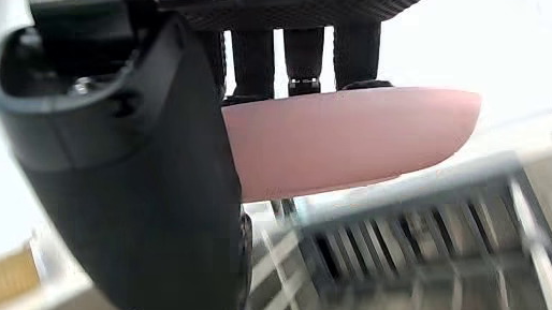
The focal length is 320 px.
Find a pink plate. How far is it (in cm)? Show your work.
Position in the image: (310, 144)
Edge pixels: (349, 92), (361, 184)
Span in the image = sqrt((361 - 349)**2 + (184 - 92)**2) = 93 px
Real span ~ 2.6 cm
Depth = focal length * real span / span in the image = 320 * 2.6 / 93 = 8.9 cm
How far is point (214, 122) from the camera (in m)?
0.06
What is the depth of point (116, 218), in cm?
5.0
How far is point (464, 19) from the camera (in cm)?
36.2
